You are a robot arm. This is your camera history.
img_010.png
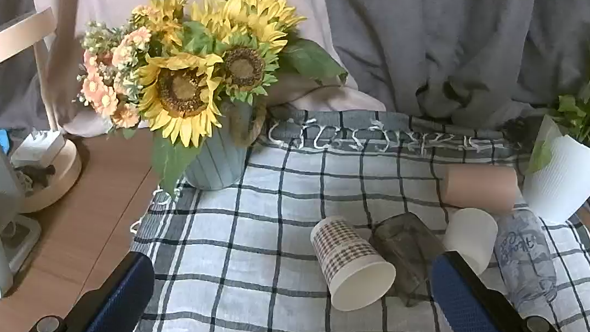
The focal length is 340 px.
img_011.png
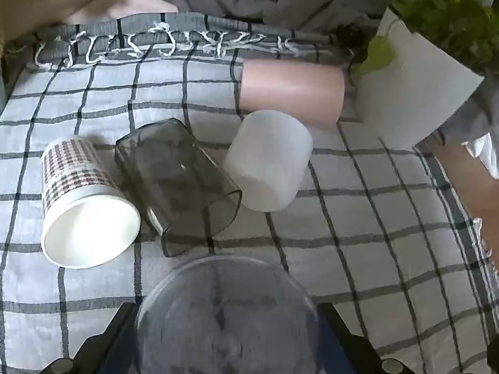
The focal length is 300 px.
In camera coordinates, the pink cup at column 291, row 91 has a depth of 0.276 meters.
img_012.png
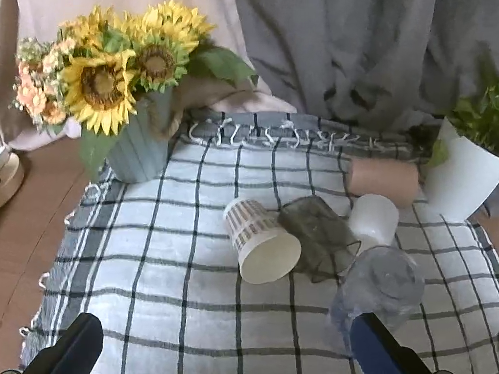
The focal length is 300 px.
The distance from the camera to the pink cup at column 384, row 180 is 0.402 meters.
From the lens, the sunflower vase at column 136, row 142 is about 0.398 meters away.
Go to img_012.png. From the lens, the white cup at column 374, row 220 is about 0.337 meters away.
